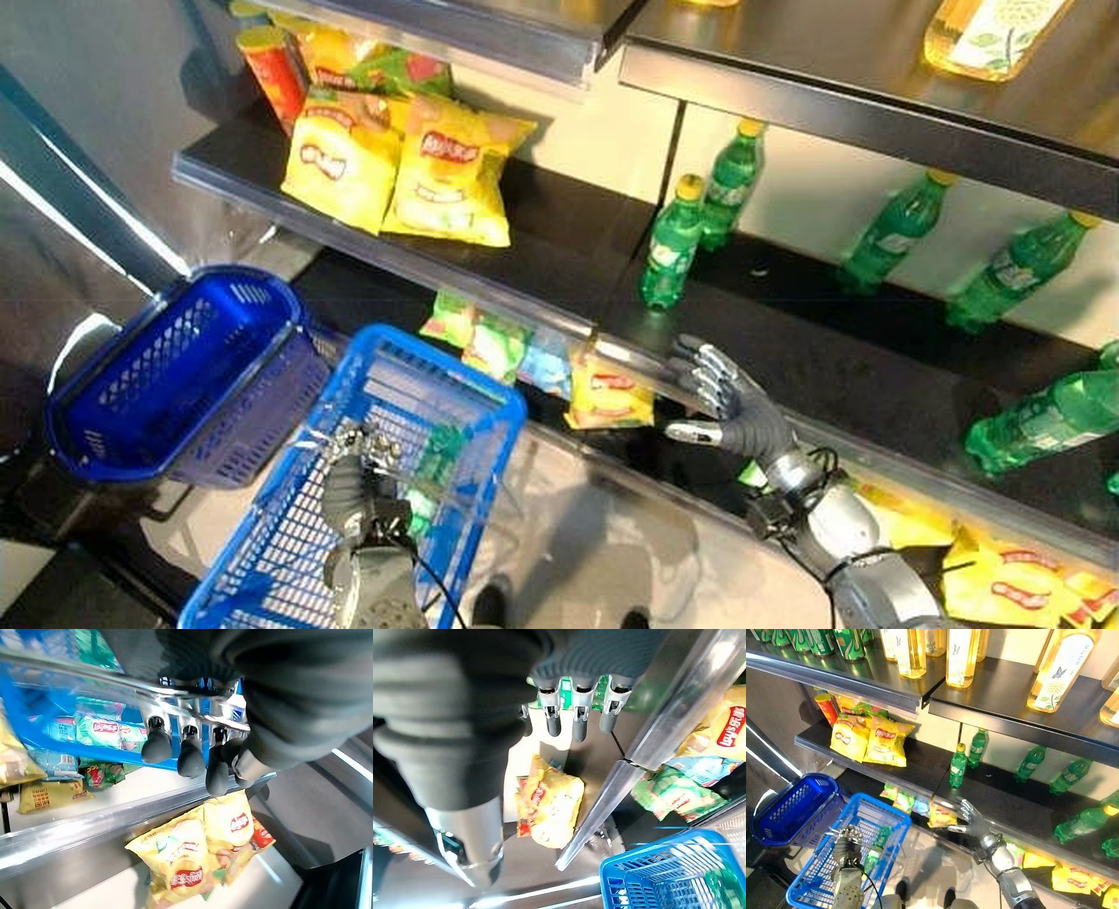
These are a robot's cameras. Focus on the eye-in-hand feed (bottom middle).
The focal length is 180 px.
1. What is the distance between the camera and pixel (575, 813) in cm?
50.8
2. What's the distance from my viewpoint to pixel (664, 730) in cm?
22.3
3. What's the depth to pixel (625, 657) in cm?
7.7
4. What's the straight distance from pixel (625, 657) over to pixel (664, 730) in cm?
18.0
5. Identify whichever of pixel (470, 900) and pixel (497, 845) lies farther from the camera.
pixel (470, 900)
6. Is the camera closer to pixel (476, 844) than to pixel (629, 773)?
Yep.
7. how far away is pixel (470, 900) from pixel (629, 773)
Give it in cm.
101.9
